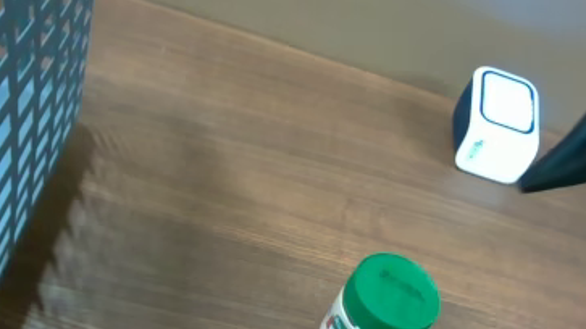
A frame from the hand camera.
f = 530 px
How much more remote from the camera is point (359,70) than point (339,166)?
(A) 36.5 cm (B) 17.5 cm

(B) 17.5 cm

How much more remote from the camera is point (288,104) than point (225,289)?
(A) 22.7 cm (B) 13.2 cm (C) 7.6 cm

(A) 22.7 cm

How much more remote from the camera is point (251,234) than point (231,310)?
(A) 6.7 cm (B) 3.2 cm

(A) 6.7 cm

